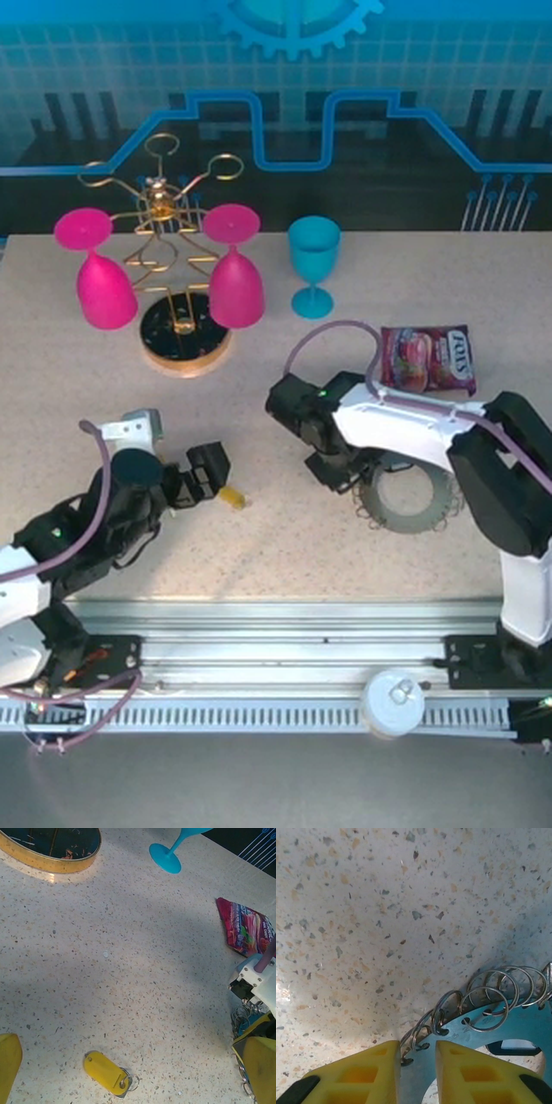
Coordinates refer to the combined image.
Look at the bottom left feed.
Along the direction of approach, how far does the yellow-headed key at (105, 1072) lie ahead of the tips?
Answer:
About 7.1 cm
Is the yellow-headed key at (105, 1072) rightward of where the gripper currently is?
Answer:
No
